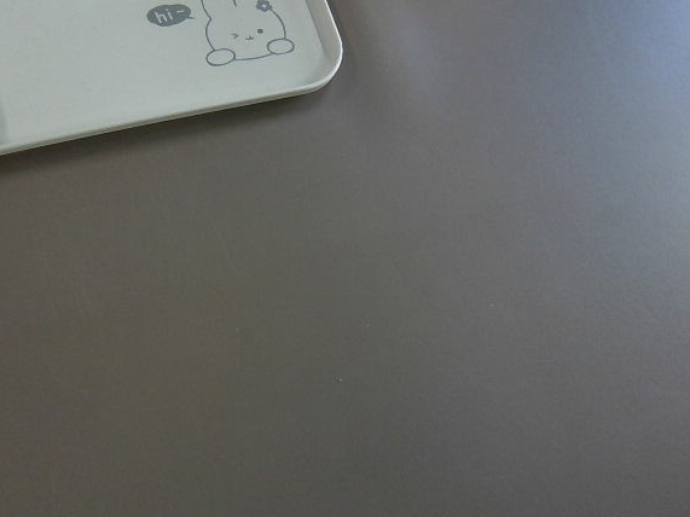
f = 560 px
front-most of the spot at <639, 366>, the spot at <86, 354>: The spot at <86, 354>
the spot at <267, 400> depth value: 0.317m
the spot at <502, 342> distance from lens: 0.355m
